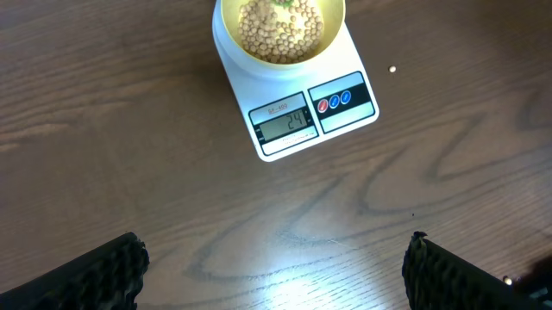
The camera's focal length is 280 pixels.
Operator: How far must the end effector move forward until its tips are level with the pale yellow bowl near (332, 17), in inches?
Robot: Approximately 9.9 inches.
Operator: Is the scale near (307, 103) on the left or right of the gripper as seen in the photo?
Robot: Right, no doubt.
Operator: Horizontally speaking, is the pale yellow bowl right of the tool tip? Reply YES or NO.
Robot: YES.
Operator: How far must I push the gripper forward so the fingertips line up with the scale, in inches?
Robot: 9.6 inches or so.
